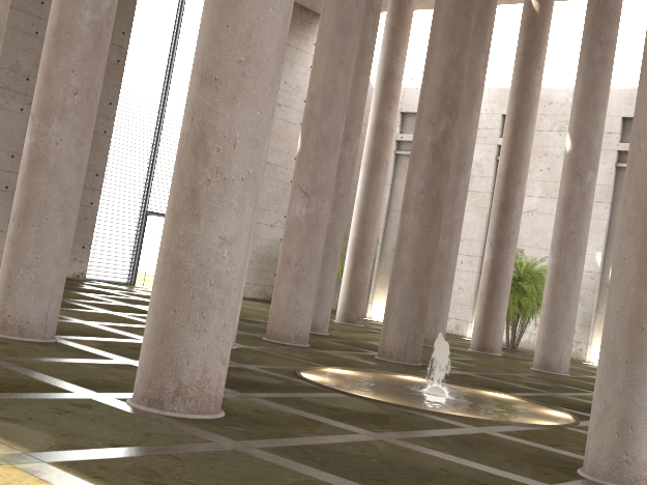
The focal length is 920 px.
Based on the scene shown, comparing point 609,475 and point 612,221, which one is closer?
point 609,475

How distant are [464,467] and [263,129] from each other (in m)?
3.48

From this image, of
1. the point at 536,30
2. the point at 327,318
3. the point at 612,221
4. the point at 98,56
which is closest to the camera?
the point at 98,56

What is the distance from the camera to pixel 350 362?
1537 cm

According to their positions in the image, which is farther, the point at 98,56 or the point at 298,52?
the point at 298,52

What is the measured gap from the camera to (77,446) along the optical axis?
6.44 m

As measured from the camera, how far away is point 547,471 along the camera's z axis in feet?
27.0

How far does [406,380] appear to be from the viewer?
13.9m

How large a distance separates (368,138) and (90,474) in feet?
70.5

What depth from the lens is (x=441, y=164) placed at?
16.8 meters

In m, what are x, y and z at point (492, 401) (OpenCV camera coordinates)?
(2.39, 2.25, 12.94)

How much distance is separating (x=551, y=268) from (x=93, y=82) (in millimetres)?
11972

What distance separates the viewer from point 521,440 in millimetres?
9734

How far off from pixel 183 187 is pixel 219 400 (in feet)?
6.41

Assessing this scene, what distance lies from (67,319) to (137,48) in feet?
48.4

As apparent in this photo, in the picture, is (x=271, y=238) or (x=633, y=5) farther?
(x=271, y=238)

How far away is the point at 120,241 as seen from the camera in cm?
2817

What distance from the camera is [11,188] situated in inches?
985

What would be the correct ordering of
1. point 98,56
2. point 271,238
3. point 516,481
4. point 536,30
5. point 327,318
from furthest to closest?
point 271,238 → point 536,30 → point 327,318 → point 98,56 → point 516,481

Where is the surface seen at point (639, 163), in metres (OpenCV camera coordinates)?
(2.88, -0.72, 8.21)

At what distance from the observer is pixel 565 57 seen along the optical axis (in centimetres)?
2834

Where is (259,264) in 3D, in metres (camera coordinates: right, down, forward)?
(-2.22, 0.77, 32.23)

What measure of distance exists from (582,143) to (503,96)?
976 centimetres
